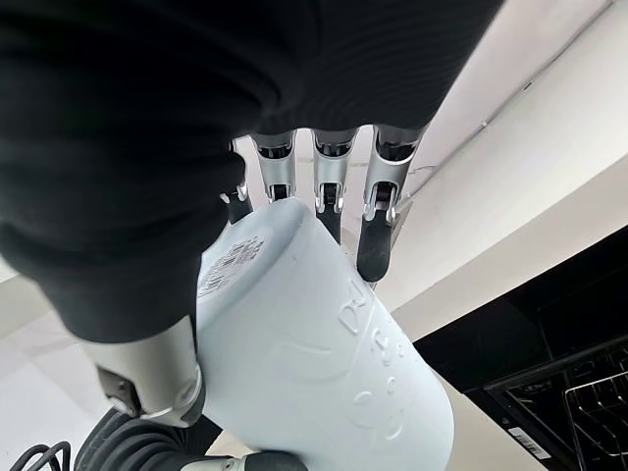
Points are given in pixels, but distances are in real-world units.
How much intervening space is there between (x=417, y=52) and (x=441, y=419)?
144 mm

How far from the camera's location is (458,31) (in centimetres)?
5.6

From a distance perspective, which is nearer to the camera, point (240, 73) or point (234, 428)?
point (240, 73)

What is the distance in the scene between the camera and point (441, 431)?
5.43 inches

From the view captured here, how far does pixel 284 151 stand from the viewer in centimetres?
13.9

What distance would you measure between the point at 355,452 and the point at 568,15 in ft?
2.61

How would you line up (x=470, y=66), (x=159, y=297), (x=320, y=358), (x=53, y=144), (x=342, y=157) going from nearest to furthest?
1. (x=53, y=144)
2. (x=159, y=297)
3. (x=320, y=358)
4. (x=342, y=157)
5. (x=470, y=66)

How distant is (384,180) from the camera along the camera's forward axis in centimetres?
13.7

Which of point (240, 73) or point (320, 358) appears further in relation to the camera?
point (320, 358)

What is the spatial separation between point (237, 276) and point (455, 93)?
2.474 feet

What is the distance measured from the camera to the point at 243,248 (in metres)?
0.11

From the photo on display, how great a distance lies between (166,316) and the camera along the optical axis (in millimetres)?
69

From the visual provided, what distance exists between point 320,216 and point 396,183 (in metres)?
0.05

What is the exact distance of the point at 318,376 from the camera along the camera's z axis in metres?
0.11

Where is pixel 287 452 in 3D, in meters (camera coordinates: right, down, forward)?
(-0.005, 0.077, 0.119)

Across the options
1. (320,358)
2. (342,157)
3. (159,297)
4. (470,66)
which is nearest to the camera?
(159,297)

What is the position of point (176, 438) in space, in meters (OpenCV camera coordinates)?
(-0.077, 0.116, 0.193)

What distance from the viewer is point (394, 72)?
6.4cm

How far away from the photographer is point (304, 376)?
0.11m

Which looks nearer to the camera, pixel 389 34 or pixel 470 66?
pixel 389 34

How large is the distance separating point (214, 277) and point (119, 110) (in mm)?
74

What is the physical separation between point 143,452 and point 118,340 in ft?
0.51

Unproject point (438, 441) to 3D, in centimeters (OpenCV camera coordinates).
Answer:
(6.1, 8.3, 13.6)
